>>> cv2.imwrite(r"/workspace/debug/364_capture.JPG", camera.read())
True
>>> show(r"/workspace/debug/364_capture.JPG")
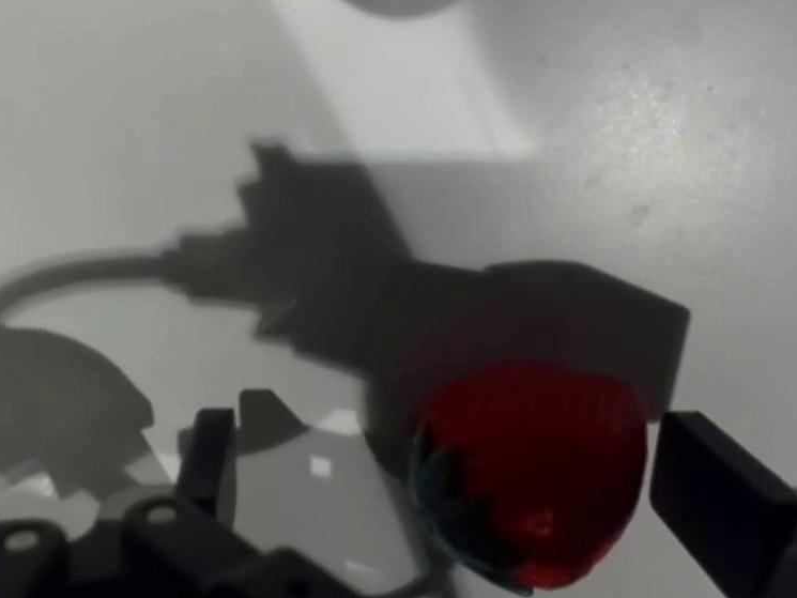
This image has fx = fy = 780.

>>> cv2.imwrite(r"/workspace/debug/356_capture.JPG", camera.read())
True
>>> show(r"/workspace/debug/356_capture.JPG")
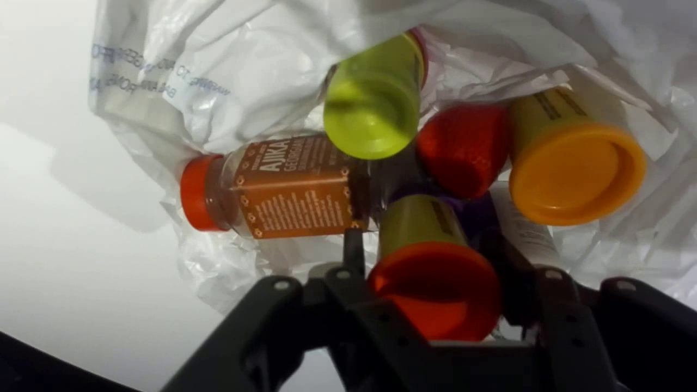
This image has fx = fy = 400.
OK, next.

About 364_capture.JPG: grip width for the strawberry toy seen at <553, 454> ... 4.3cm
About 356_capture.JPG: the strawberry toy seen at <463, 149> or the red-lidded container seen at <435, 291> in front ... The red-lidded container
